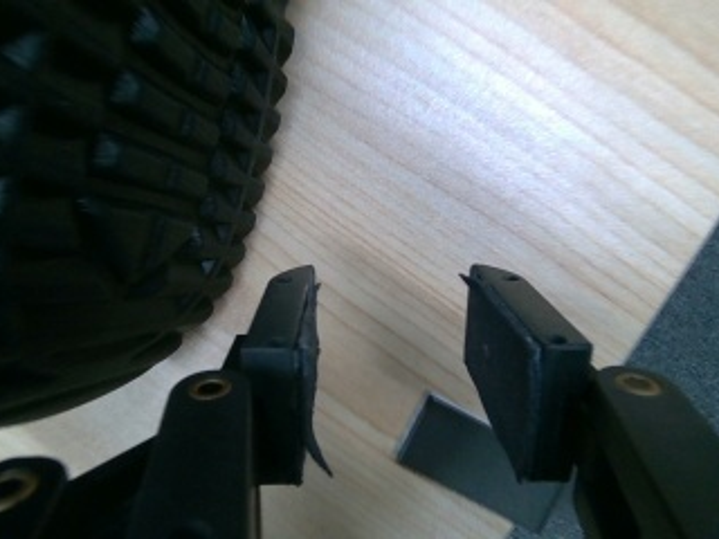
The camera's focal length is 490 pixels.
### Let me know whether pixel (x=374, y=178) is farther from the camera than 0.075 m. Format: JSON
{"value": true}

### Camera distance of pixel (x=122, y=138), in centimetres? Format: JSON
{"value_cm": 7.9}

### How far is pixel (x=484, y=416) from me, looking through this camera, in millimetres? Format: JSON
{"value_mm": 138}

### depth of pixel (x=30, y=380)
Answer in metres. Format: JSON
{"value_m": 0.065}

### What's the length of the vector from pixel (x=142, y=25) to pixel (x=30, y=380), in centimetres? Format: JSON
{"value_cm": 5.5}

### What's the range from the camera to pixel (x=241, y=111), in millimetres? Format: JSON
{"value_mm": 113}

